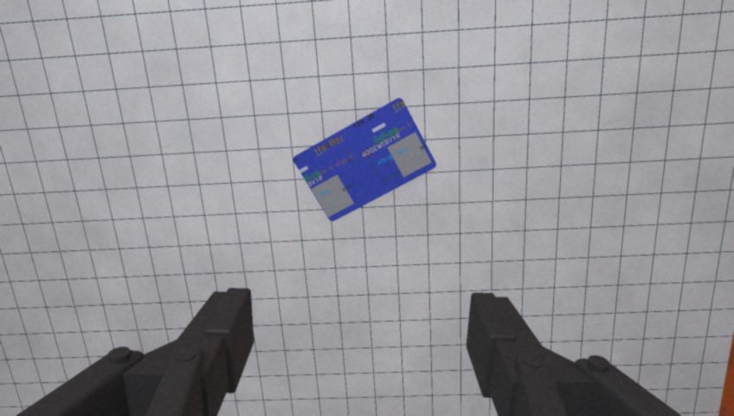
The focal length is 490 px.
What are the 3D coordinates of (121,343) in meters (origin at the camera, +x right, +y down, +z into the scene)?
(-0.196, 0.108, 0.391)

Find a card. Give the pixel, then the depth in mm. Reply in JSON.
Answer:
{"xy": [365, 160], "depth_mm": 338}

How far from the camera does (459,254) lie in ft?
1.173

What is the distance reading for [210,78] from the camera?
32.7 cm

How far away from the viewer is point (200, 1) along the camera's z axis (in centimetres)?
31.2

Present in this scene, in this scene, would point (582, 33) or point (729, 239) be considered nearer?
point (582, 33)

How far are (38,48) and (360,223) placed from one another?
0.802 ft

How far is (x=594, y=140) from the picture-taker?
1.080 ft

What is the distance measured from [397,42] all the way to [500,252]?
164mm

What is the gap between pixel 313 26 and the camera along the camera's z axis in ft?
1.031

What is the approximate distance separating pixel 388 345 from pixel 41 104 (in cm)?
30.2

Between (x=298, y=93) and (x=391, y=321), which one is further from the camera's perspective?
(x=391, y=321)

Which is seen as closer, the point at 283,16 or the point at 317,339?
the point at 283,16

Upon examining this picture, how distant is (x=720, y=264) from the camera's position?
352mm

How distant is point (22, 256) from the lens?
1.219 feet

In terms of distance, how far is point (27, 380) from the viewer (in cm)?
40.6

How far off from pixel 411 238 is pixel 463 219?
39 millimetres

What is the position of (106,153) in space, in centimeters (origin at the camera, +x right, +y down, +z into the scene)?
(-18.4, -3.8, 34.5)
